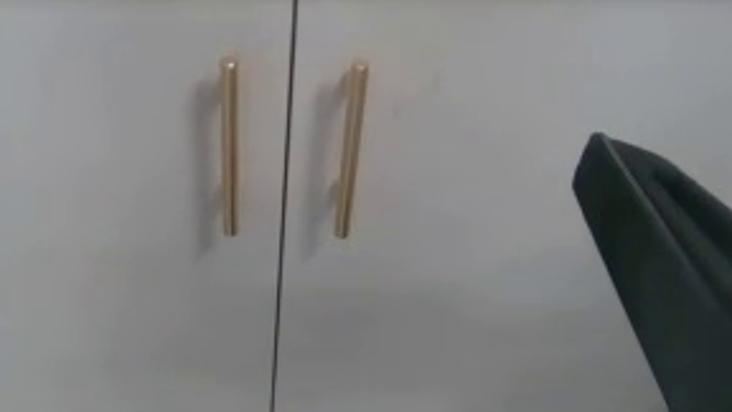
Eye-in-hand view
<question>The cabinet doors near <265, 222> are how far from the camera? (in millimetres) Answer in JSON.</question>
<answer>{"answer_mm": 612}</answer>
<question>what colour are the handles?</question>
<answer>they're gold.</answer>
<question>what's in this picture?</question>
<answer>a pair of closed cabinet doors with two bar handles, with a dark gripper finger poking in from the right.</answer>
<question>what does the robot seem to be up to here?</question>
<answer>probably reaching to open a cabinet</answer>
